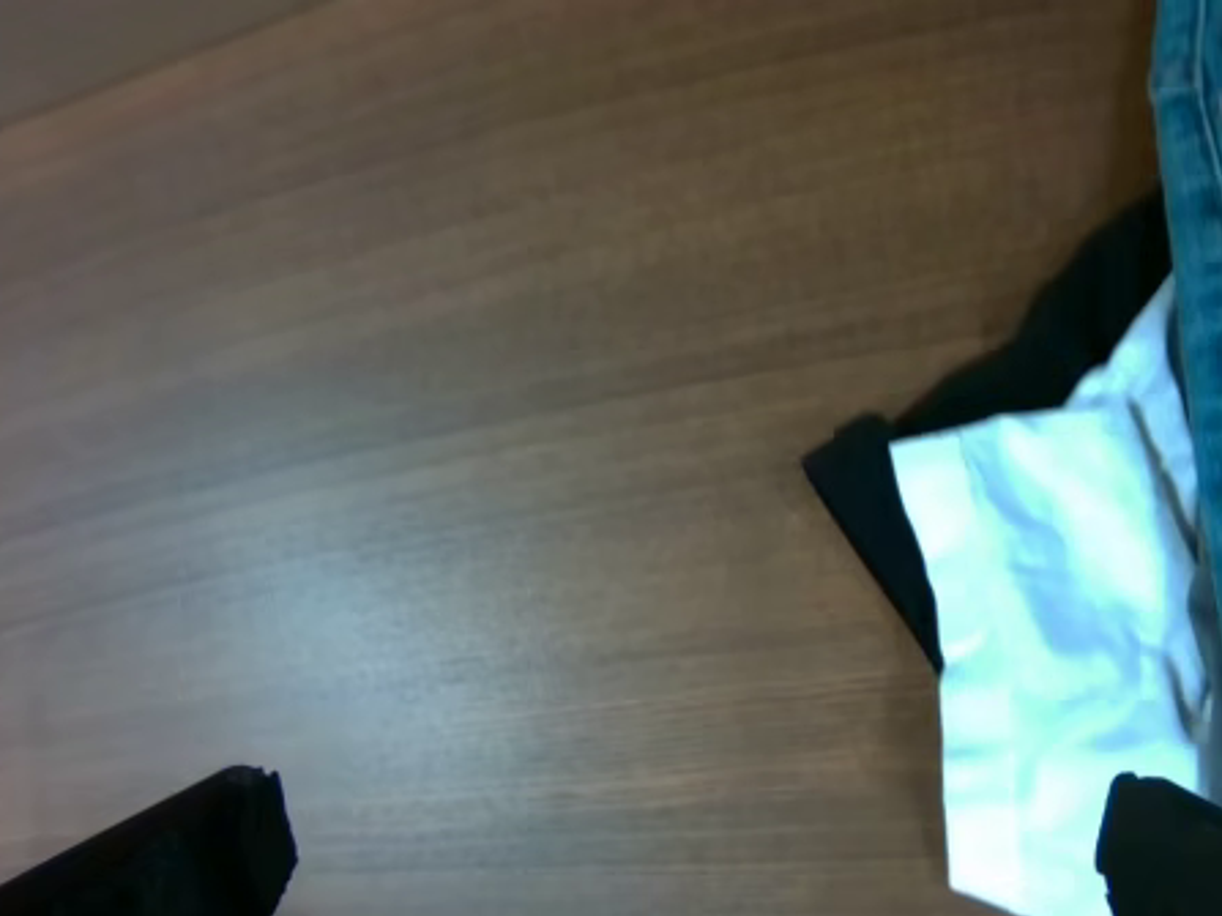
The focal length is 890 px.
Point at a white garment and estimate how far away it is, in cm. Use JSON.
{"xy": [1045, 493], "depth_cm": 27.7}
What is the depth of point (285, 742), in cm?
35.9
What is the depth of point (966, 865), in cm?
27.5
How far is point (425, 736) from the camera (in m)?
0.34
